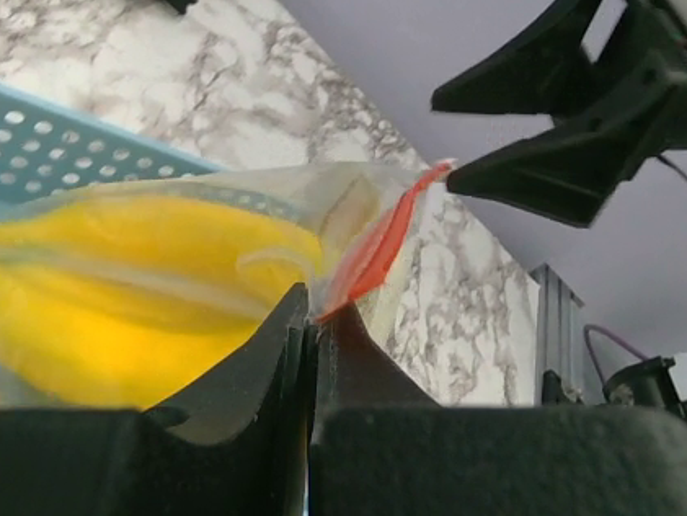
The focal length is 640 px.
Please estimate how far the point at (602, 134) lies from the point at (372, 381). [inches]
about 10.5 in
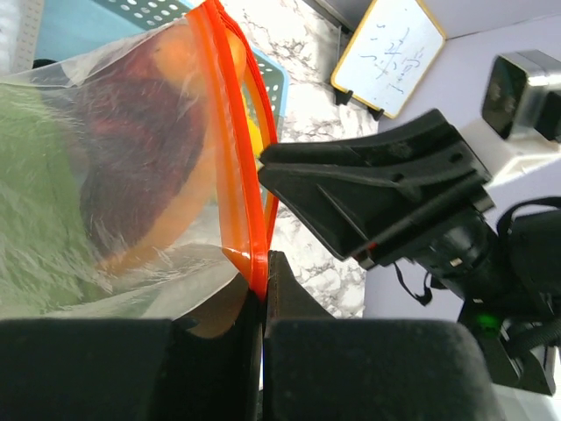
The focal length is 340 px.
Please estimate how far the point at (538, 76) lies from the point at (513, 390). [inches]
about 9.5 in
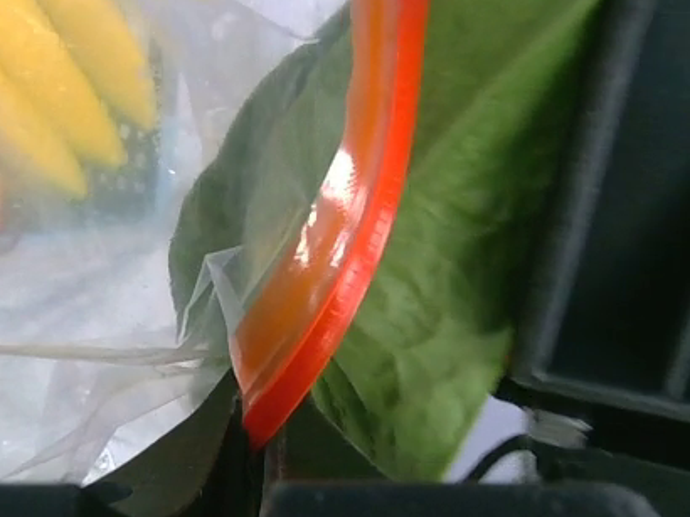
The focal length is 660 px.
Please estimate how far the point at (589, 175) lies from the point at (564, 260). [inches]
about 0.5 in
